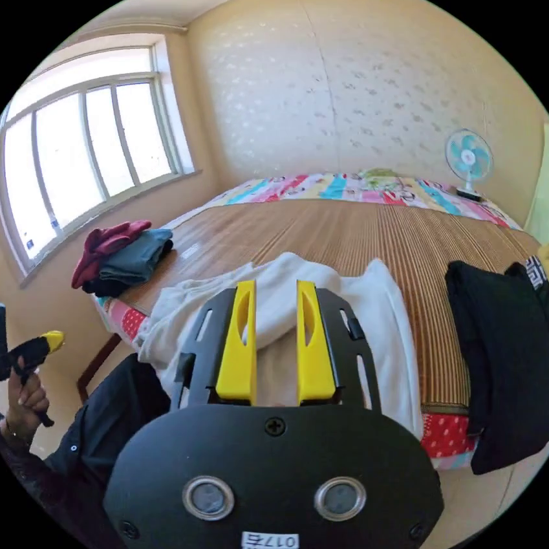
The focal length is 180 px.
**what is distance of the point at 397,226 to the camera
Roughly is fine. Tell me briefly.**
Depth: 0.53 meters.

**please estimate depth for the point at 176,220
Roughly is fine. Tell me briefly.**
Looks like 1.13 meters.

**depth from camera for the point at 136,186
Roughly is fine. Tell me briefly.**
1.35 meters from the camera.

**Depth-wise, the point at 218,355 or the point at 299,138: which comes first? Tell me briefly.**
Going with the point at 218,355.

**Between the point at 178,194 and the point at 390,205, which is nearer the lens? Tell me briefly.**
The point at 390,205 is the nearer one.

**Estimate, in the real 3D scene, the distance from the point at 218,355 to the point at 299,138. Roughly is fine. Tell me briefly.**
About 1.80 meters, straight-line.

